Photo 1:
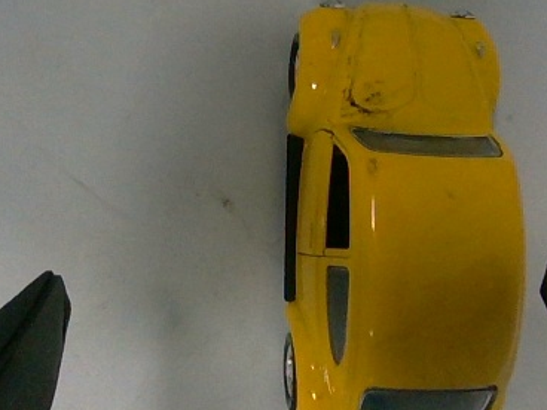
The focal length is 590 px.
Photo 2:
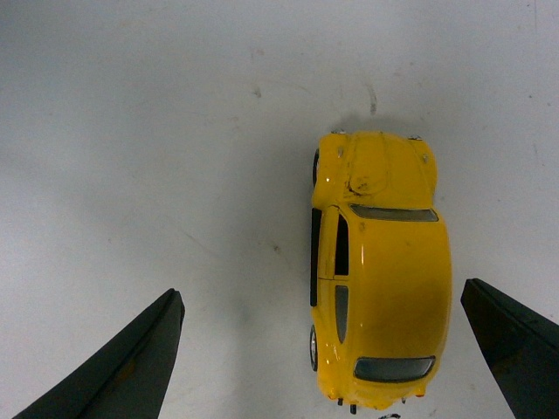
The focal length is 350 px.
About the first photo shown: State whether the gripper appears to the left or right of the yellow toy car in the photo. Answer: left
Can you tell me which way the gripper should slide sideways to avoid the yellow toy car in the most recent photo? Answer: left
